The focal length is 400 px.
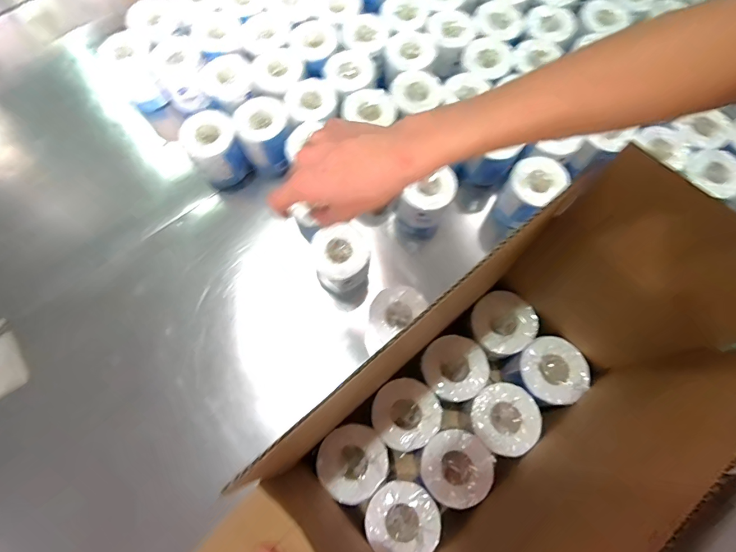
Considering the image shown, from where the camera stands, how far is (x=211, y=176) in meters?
0.760

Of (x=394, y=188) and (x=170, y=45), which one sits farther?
(x=170, y=45)

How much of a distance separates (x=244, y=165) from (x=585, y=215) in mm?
617

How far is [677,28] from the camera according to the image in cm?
25.2

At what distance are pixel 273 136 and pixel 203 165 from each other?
0.140 meters

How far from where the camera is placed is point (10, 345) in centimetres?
69.5

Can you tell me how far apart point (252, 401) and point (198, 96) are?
23.83 inches

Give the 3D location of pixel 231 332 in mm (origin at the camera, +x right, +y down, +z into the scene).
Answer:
(-261, 109, 762)

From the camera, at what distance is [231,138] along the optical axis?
0.710 metres

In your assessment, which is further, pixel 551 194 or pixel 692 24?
pixel 551 194

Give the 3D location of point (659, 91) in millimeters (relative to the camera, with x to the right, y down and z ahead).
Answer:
(192, -122, 262)

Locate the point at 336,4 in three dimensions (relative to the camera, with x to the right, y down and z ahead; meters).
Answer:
(-0.063, -0.539, 0.788)

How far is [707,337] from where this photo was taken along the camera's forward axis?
1.224 feet

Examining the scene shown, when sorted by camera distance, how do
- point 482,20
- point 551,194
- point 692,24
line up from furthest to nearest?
point 482,20, point 551,194, point 692,24

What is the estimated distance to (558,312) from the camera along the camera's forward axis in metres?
0.578

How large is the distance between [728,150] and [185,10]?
1.041 metres

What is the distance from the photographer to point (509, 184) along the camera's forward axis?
69.4 centimetres

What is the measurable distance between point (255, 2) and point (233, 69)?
0.592ft

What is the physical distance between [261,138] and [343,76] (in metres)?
0.195

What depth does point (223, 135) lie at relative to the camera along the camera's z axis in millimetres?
712

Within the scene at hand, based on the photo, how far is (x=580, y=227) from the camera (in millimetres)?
430

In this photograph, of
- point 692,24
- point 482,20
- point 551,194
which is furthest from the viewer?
point 482,20
